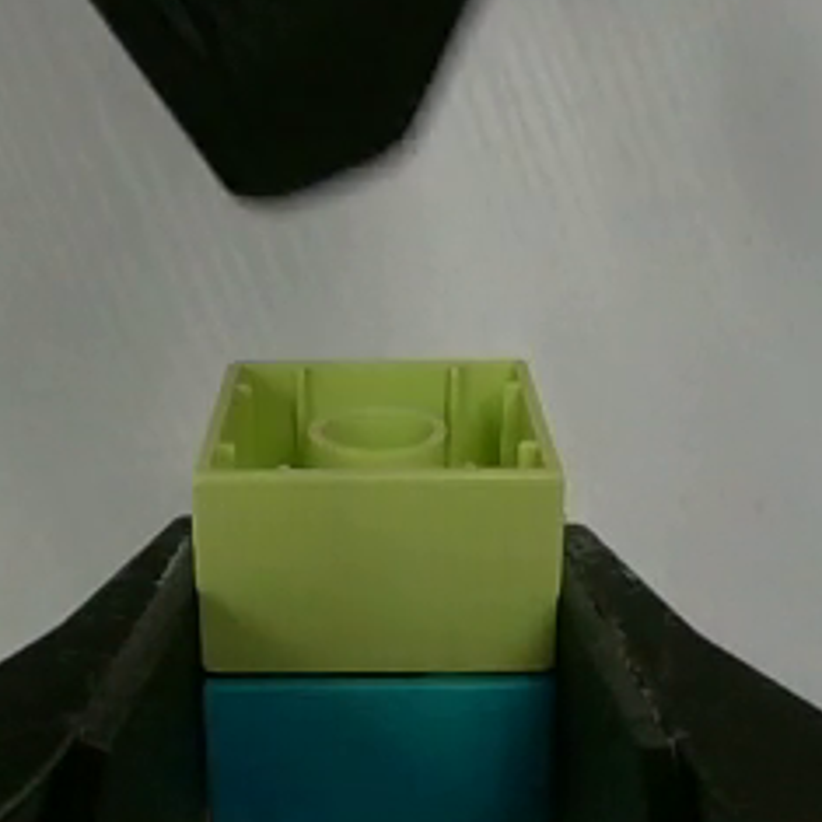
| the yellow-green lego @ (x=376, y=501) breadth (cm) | 3 |
